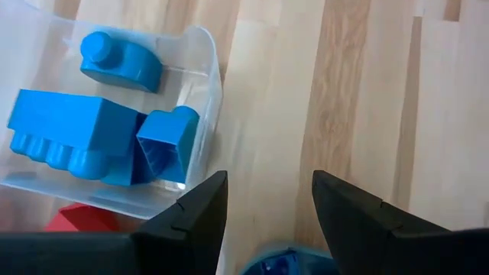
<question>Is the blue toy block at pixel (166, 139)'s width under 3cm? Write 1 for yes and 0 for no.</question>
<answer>0</answer>
